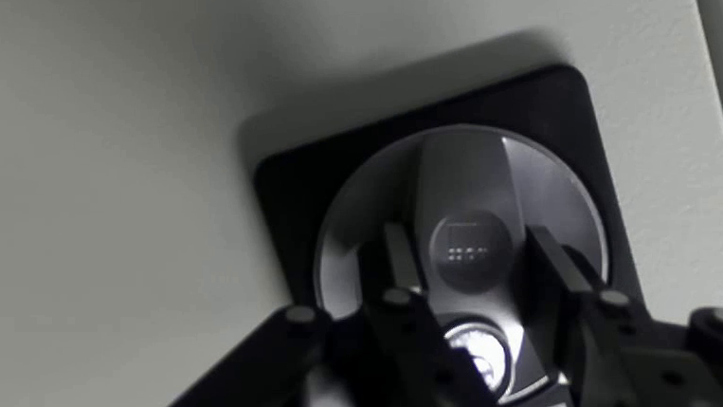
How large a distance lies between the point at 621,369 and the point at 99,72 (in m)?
0.133

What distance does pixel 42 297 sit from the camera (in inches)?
6.59

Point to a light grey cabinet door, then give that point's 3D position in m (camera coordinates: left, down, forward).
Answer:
[27,226], at (0.086, 0.006, 0.164)

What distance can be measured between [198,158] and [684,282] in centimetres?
13.1

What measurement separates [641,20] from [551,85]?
0.091ft

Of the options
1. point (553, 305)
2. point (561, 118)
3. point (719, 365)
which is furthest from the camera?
point (561, 118)

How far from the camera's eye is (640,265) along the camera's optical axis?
173mm

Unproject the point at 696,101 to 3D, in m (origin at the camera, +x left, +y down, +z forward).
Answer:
(-0.084, -0.026, 0.166)

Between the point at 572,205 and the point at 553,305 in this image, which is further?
the point at 572,205

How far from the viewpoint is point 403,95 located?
16.3 cm

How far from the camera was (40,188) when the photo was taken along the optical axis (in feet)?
0.533

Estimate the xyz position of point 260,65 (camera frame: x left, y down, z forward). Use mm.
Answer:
(25, -34, 160)

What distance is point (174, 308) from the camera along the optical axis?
0.556 feet

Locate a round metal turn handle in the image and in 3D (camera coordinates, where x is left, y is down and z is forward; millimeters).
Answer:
[468,177], at (-26, -6, 160)

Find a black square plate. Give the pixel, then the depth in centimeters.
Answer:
[301,212], 16.4 centimeters

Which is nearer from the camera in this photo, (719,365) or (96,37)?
(719,365)

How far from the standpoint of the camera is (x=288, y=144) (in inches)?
6.44

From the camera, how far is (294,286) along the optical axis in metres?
0.167

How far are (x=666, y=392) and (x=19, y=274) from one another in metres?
0.151

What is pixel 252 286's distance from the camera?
16.9 centimetres
